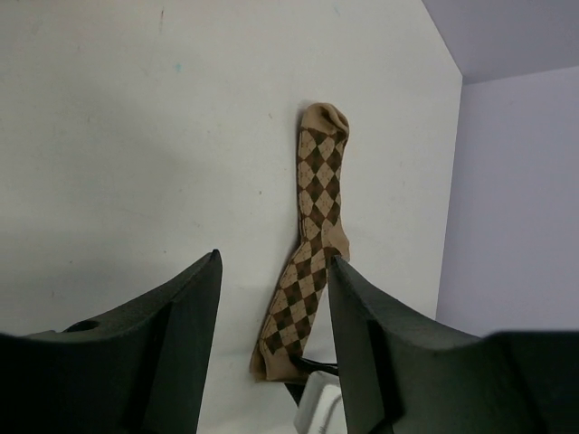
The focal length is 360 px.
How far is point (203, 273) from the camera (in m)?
0.12
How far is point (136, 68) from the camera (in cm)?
24.9
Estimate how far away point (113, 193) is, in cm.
24.4
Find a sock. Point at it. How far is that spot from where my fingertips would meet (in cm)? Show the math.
Where the fingertips would meet: at (274, 261), depth ~ 14.9 cm
Sock: at (324, 130), depth ~ 40.1 cm
Ahead = object depth - fingertip depth = 40.1 - 14.9 = 25.2 cm
Right of the fingertips ~ 4.7 cm
Down from the fingertips ~ -11.8 cm
Straight-line distance = sqrt(ahead**2 + right**2 + down**2) = sqrt(25.2**2 + 4.7**2 + (-11.8)**2) = 28.2 cm
